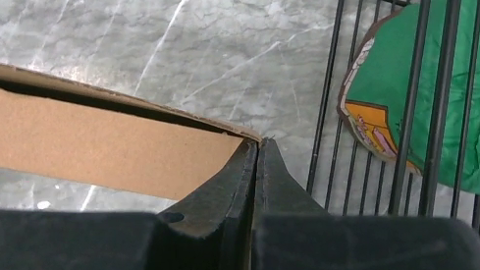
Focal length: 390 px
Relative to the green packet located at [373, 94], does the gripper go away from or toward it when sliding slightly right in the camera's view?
toward

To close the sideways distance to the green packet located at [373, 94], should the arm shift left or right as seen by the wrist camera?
right

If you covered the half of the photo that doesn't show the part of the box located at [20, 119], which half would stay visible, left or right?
left

